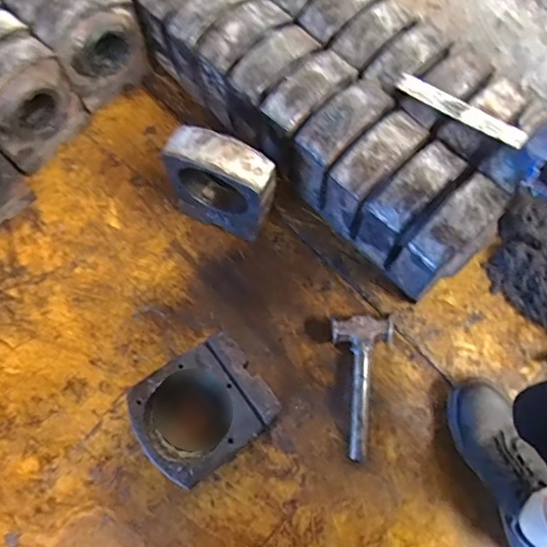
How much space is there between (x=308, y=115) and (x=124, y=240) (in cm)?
38.5

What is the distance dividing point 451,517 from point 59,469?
1.932 feet

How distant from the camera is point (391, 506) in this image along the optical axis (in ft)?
2.374

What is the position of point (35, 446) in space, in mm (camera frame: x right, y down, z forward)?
(-363, 263, 740)

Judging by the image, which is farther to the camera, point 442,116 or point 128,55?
point 128,55

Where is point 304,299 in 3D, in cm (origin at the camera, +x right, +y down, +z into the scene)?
(5.3, 4.4, 82.4)

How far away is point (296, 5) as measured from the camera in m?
0.816

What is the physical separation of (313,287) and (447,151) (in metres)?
0.302

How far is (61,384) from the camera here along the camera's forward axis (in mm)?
775

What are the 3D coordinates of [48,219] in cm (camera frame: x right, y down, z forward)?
(-40.2, -9.6, 86.8)

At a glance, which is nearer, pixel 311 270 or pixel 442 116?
pixel 442 116

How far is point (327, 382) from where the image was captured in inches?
30.57

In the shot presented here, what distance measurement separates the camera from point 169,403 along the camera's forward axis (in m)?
0.735

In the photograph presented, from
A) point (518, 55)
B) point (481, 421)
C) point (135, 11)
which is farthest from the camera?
point (518, 55)

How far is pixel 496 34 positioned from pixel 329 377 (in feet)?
2.771

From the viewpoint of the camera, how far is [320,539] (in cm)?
70.8

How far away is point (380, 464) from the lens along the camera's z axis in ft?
2.420

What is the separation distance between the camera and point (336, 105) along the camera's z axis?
72.9 centimetres

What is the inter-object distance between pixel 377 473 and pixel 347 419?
8.9 cm

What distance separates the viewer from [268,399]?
2.291 feet

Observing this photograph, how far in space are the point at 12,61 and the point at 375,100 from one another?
561mm

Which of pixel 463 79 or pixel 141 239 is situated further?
pixel 141 239

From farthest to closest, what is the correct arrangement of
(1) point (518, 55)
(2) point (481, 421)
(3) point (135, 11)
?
(1) point (518, 55), (3) point (135, 11), (2) point (481, 421)
